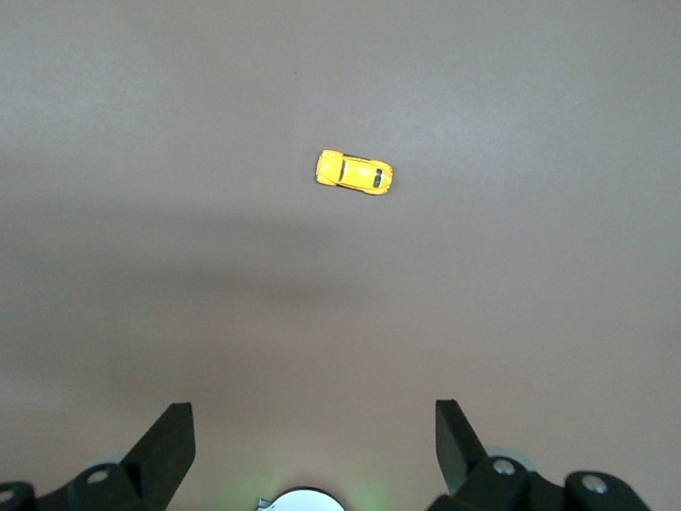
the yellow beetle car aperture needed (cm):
4.2
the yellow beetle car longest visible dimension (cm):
10.5
